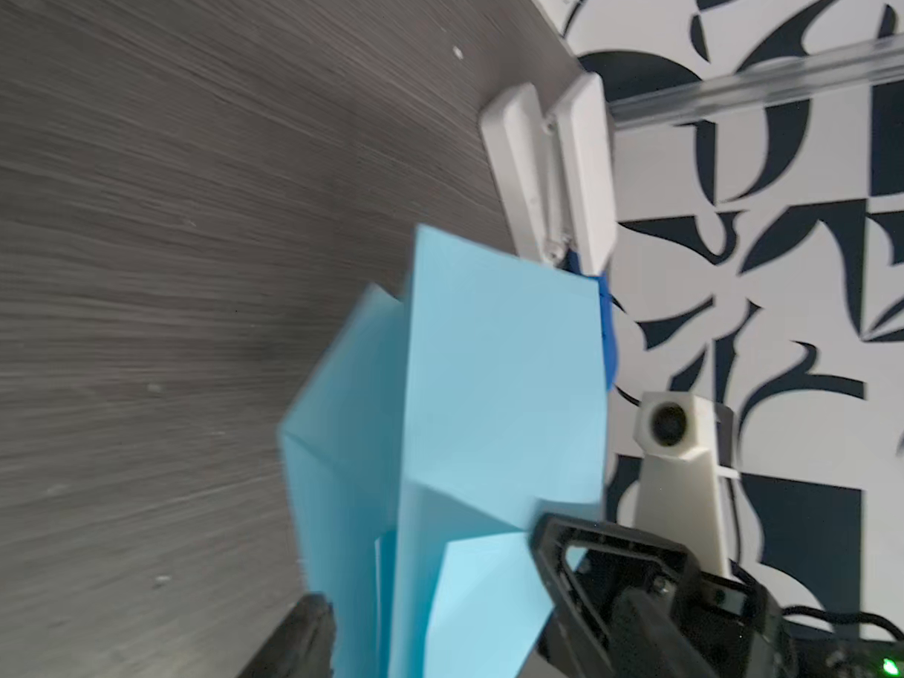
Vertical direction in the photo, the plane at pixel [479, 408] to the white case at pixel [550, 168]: up.
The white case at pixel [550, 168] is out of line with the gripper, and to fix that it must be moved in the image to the left.
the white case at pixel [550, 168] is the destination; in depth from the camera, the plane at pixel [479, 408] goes farther
